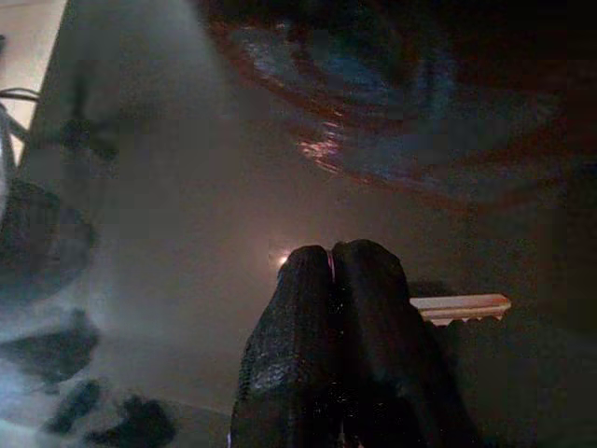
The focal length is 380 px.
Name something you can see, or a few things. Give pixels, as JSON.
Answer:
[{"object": "silver key", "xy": [464, 307]}]

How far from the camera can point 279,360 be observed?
6.0cm

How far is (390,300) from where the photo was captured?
0.070 metres

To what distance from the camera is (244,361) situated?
2.60 inches

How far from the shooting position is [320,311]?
2.71 inches

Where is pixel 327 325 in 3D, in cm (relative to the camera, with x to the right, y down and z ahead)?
(0.5, 1.8, 6.7)

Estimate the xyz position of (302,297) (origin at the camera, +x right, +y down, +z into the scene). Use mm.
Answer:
(0, 15, 72)

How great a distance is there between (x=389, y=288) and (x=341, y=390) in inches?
0.84

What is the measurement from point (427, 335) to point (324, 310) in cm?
1.9

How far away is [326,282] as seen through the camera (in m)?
0.080

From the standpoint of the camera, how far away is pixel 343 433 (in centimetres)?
6.3

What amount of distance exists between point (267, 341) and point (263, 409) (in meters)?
0.012

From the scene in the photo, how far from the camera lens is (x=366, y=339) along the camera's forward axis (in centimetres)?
6.4

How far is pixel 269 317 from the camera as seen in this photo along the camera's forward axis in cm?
7.1
